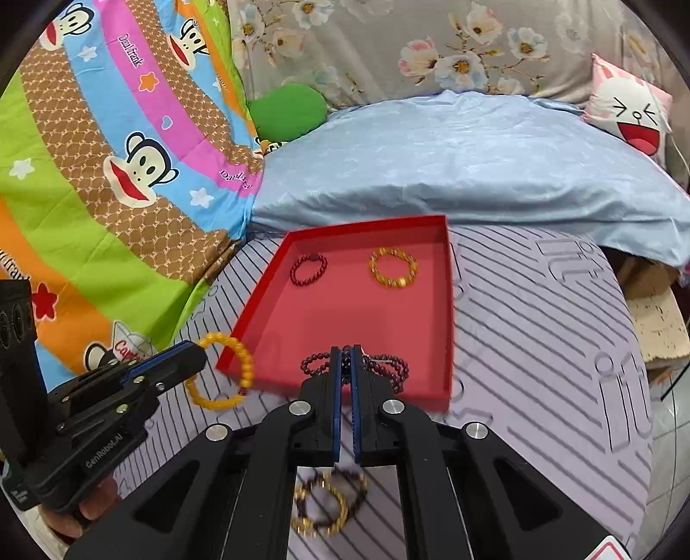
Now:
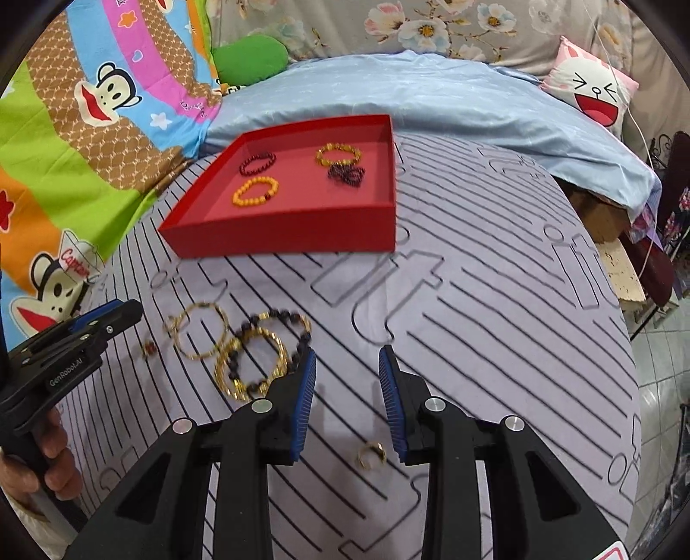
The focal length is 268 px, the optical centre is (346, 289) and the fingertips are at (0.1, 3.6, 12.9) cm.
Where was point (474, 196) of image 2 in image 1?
[531, 326]
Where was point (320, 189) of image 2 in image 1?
[375, 314]
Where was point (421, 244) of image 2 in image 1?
[473, 400]
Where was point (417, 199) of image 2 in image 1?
[474, 338]
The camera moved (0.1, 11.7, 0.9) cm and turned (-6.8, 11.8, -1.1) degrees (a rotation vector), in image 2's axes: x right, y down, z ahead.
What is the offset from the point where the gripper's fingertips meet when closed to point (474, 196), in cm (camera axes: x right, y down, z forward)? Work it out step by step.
Match in image 1: (531, 326)
Lens distortion: too large to triangulate
Depth by eye ~ 26.2 cm
Right of the camera ~ 14.3 cm
Down from the camera ~ -10.5 cm
Offset = (right, down, depth) - fingertips = (14.3, -10.5, 26.2) - (0.1, 3.6, 12.9) = (14.2, -14.1, 13.3) cm
Between the fingers? no
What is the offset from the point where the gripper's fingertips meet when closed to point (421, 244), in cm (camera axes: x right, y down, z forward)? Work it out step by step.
Match in image 1: (473, 400)
Lens distortion: too large to triangulate
Depth by eye ~ 22.9 cm
Right of the camera ~ 6.6 cm
Down from the camera ~ -4.0 cm
Offset = (right, down, depth) - fingertips = (6.6, -4.0, 22.9) - (0.1, 3.6, 12.9) = (6.5, -7.6, 10.0) cm
Between the fingers? no
